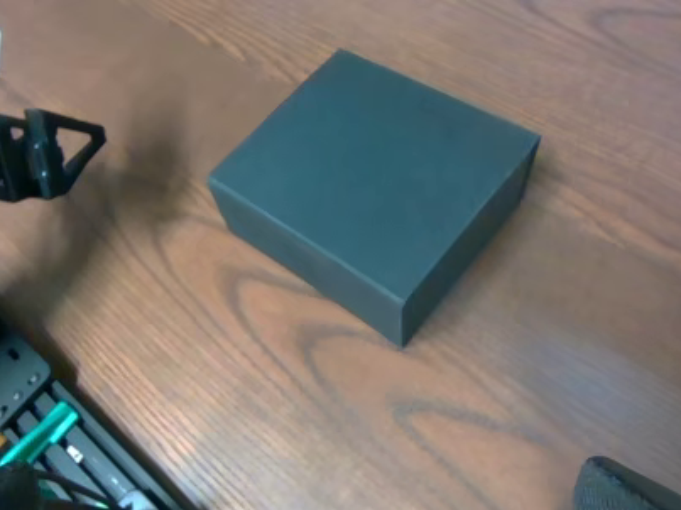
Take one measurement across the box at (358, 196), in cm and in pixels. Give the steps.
Physical span: about 19.1 cm
Endpoints: (303, 278), (432, 90)
Apparent span = sqrt((432 - 303)^2 + (278 - 90)^2) = 228 px
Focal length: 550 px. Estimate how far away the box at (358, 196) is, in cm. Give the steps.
Distance = focal length * physical span / apparent span = 550 * 19.1 / 228 = 46.1 cm
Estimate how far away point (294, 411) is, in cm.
44.6
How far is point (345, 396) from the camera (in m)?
0.444
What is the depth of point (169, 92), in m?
0.637
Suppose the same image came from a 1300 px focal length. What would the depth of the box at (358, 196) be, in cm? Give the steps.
Distance = focal length * physical span / apparent span = 1300 * 19.1 / 228 = 108.9 cm
